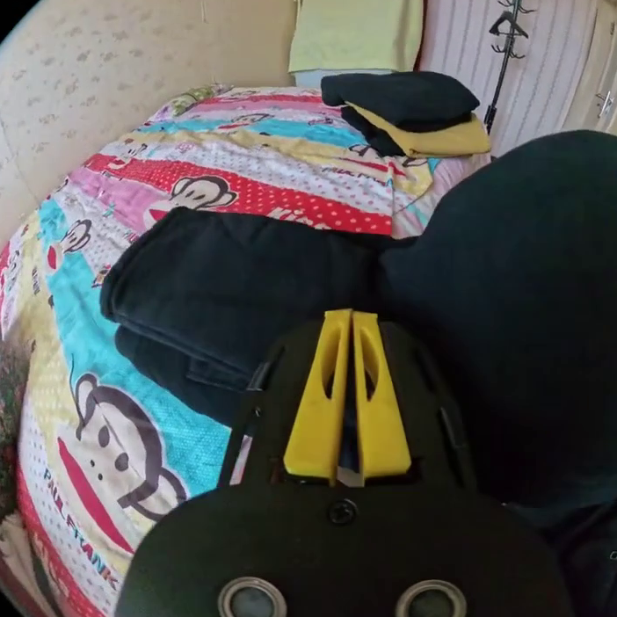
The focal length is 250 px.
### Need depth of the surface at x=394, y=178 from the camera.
It's roughly 16.0 inches from the lens.

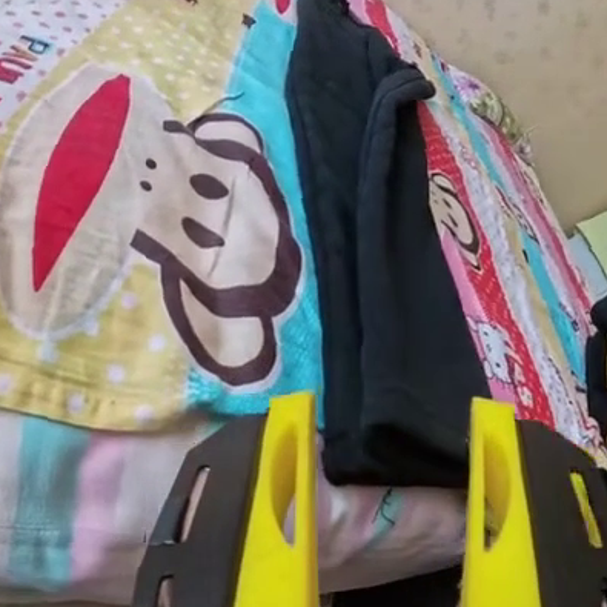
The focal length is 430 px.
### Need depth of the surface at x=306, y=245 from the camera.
It's roughly 12.3 inches from the lens.

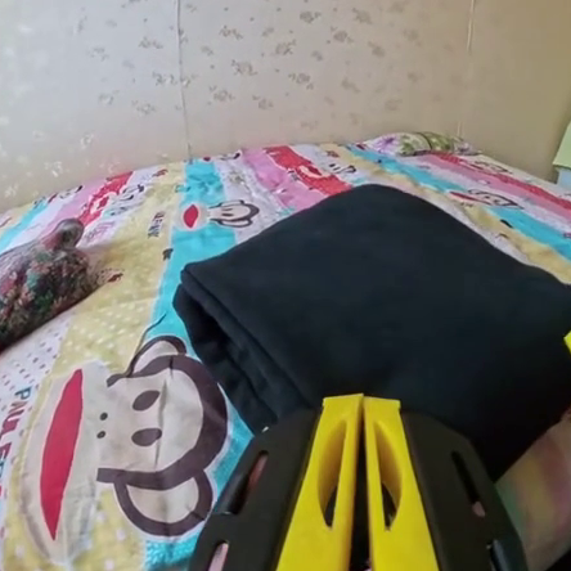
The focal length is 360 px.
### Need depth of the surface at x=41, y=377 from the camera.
It's roughly 14.1 inches from the lens.

